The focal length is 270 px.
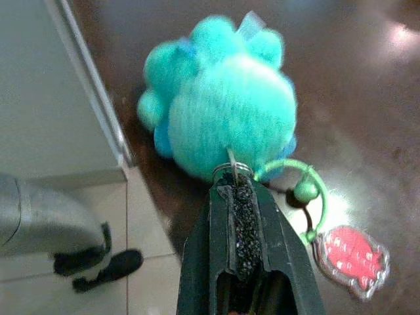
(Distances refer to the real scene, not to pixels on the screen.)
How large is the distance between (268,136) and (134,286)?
924 mm

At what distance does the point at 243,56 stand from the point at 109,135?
78.0 cm

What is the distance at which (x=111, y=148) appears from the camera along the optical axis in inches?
34.42

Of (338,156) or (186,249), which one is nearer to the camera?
(186,249)

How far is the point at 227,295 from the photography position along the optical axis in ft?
0.214

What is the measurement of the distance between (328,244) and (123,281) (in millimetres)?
905

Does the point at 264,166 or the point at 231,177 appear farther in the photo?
the point at 264,166

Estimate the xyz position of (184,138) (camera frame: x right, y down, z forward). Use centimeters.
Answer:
(-1.2, -0.8, 12.7)

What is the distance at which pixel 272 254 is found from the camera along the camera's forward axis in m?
0.069

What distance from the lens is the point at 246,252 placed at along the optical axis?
2.72 inches

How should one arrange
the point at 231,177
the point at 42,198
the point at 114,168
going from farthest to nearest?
1. the point at 114,168
2. the point at 42,198
3. the point at 231,177

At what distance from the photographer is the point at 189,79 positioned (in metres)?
0.132

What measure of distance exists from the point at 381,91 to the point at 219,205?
7.36 inches

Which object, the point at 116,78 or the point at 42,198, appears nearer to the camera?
the point at 116,78

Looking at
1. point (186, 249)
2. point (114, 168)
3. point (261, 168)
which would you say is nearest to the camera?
point (186, 249)

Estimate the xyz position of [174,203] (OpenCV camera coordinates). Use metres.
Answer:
(-0.020, 0.027, 0.145)

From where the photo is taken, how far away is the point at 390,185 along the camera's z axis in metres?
0.163

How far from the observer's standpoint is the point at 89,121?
73.9cm

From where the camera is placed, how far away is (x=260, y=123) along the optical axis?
121 millimetres

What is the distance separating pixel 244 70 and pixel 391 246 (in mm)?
123

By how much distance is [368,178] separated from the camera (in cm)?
16.5

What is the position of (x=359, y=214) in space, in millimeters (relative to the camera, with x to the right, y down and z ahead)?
(85, 34, 152)

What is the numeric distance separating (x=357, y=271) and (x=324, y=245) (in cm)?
1.9
